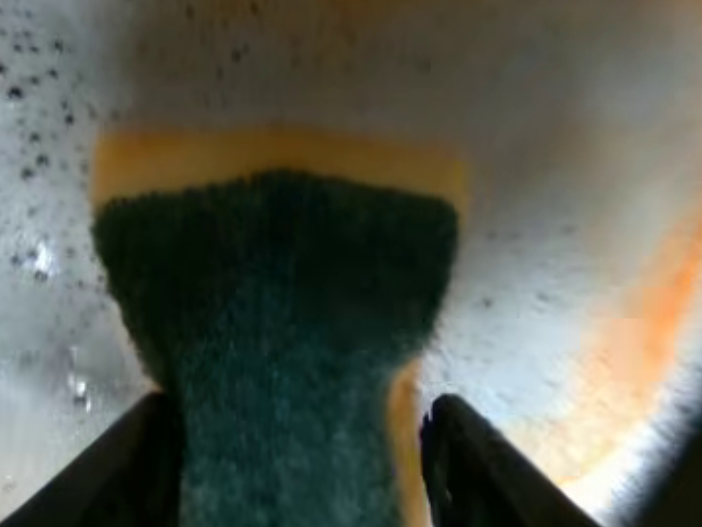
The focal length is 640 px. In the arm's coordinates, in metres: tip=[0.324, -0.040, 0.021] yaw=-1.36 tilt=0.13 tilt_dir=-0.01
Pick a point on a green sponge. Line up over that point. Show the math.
Green sponge: at (280, 341)
Spot straight below the gripper: (293, 373)
Gap right in the image ≈ -0.003 m
Gap up in the image ≈ 0.007 m
Image right, in the arm's axes = (cos(yaw), sin(yaw)) = (cos(-1.36), sin(-1.36)) = (0.209, -0.978)
Image up, in the arm's axes = (-sin(yaw), cos(yaw)) = (0.978, 0.209)
Move = gap right × image right + gap up × image up = -0.003 × (0.209, -0.978) + 0.007 × (0.978, 0.209) = (0.006, 0.004) m
Target = tip + move = (0.324, -0.040) + (0.006, 0.004) = (0.330, -0.036) m
Length of the move = √(0.006² + 0.004²) = 0.007 m
Lined up before the move (within 0.02 m)? 0.007 < 0.02, so yes
